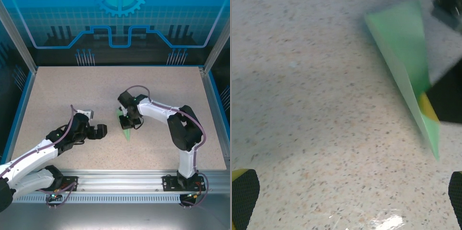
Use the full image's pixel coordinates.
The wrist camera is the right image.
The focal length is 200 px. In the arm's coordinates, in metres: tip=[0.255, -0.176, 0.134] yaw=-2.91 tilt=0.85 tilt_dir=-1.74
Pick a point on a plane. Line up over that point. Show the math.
Plane: at (405, 44)
Going straight down, the gripper lands at: (305, 172)
Error right in the image ~ 0.104 m
Error up in the image ~ 0.148 m
Image right, in the arm's axes = (cos(yaw), sin(yaw)) = (cos(-2.91), sin(-2.91)) = (-0.973, -0.230)
Image up, in the arm's axes = (-sin(yaw), cos(yaw)) = (0.230, -0.973)
Move = error right * image right + error up * image up = 0.104 * (-0.973, -0.230) + 0.148 * (0.230, -0.973) = (-0.067, -0.168) m
Target = tip + move = (0.255, -0.176) + (-0.067, -0.168) = (0.188, -0.344) m
Distance to move = sqrt((-0.067)**2 + (-0.168)**2) = 0.181 m
Lined up before the move (within 0.02 m)? 0.181 >= 0.02, so no
